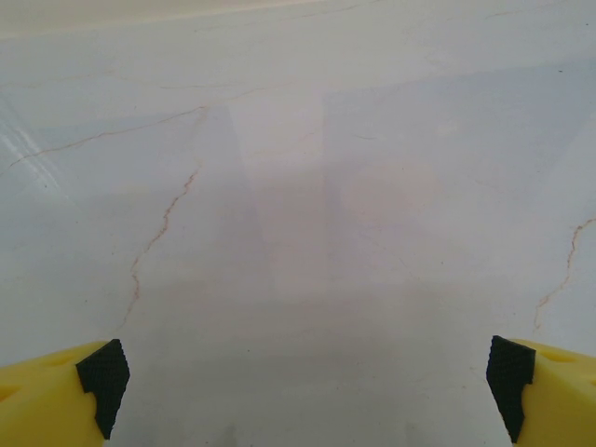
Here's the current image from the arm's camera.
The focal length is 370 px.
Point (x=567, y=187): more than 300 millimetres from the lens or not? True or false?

false

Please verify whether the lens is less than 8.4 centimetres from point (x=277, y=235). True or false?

false

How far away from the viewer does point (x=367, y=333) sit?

15.6 centimetres

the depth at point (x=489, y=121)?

23.1 centimetres

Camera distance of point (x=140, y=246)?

19.3 centimetres

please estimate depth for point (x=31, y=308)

17.6 centimetres

